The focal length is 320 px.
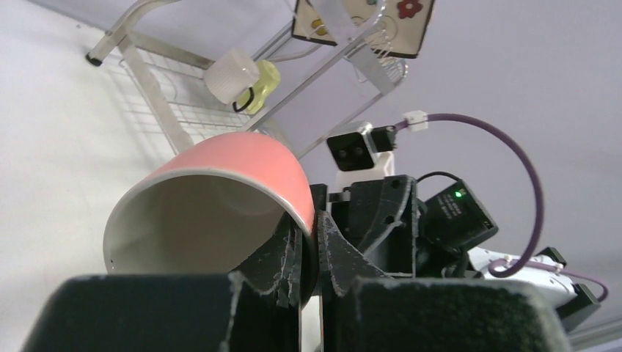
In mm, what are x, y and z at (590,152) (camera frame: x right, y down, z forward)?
(534, -53, 609)

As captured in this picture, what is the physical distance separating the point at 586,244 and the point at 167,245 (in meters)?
0.765

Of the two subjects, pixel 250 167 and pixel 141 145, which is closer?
pixel 250 167

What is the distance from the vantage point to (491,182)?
719 mm

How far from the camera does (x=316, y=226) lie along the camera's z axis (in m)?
0.120

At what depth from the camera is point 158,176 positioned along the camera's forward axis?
114 millimetres

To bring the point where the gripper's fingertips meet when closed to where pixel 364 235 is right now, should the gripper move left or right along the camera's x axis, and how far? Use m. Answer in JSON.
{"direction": "right", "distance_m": 0.041}

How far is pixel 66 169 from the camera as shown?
379 millimetres

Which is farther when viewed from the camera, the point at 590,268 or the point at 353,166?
the point at 590,268

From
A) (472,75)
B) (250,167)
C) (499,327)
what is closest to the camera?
(499,327)

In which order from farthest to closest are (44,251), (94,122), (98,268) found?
1. (94,122)
2. (98,268)
3. (44,251)

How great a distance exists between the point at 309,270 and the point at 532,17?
781 mm

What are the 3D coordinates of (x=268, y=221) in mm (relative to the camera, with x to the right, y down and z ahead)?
(-26, 23, 183)

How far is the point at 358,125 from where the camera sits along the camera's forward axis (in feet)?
1.042

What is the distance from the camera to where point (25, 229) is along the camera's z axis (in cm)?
30.9

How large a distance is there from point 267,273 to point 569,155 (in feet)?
2.482

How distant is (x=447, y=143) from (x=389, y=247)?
56.9cm

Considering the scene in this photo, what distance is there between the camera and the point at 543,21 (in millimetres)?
631

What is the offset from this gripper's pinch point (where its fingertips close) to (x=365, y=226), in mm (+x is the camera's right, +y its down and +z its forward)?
(42, 18, 105)

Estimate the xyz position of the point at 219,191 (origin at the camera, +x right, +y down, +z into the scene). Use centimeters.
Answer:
(-5.4, 0.7, 18.1)

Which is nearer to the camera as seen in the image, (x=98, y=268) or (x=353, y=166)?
(x=353, y=166)

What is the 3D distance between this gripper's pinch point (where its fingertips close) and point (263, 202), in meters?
0.045

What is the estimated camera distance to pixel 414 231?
0.270 meters

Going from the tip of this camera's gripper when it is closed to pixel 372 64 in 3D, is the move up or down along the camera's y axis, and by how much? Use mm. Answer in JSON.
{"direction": "up", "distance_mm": 170}

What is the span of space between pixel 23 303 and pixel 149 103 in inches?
12.80

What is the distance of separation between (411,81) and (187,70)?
517 mm

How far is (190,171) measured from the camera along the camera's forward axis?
4.40 inches
